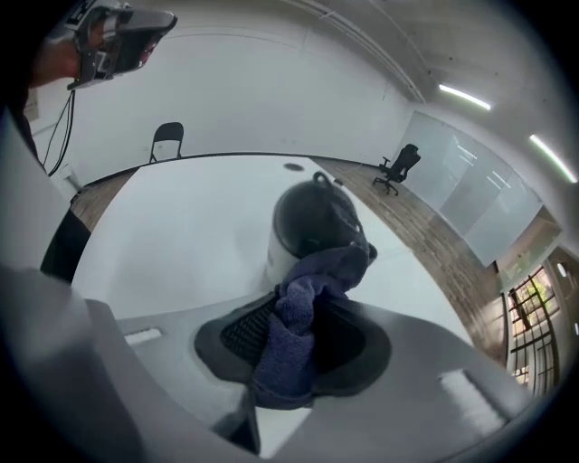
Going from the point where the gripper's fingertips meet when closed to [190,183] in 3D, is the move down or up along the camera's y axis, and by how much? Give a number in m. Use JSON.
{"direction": "up", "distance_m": 0.148}

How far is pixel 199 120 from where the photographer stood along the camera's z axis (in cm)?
151.1

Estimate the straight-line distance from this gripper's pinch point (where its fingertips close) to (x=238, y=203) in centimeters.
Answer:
17.5

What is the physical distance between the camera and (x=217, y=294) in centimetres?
12.3

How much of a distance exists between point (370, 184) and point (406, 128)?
2.69 meters

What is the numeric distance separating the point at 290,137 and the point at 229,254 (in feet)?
9.28

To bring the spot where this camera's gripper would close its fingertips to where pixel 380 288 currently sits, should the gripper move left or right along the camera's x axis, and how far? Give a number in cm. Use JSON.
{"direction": "right", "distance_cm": 11.9}

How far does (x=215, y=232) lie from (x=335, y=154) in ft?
11.47

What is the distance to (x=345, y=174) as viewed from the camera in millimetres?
2603

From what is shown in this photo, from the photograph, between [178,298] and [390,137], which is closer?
[178,298]

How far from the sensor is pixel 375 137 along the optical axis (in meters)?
2.96

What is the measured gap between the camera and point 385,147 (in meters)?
3.29

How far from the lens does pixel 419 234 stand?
5.331 feet

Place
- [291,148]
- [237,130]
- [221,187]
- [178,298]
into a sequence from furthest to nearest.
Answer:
[291,148] → [237,130] → [221,187] → [178,298]

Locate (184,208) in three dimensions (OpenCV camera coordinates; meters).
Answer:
(-0.183, -0.033, 0.188)

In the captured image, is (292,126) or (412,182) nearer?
(292,126)

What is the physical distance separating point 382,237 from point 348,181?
2.46 metres

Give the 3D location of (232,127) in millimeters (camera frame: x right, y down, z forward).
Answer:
(-1017, -1653, 1829)

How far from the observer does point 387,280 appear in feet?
0.54

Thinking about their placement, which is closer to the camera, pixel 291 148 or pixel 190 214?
pixel 190 214

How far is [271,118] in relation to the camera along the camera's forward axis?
1953mm

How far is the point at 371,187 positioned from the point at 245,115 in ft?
8.52

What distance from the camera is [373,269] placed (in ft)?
0.57

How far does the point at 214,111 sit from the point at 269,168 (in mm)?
2311

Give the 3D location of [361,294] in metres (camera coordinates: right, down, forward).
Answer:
(0.081, 0.080, 0.146)

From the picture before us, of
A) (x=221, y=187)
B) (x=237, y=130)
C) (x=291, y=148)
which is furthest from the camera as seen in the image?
(x=291, y=148)

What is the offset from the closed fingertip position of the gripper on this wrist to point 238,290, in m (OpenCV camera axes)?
(-0.052, 0.013, 0.024)
